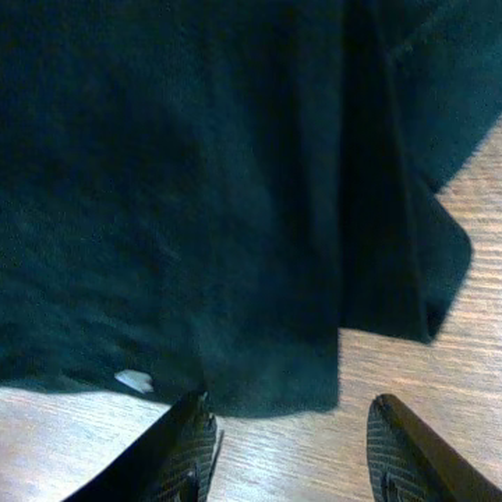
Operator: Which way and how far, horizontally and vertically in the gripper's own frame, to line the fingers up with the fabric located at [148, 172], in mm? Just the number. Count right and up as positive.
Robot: (-35, 42)
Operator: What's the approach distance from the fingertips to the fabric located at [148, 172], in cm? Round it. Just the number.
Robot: 4
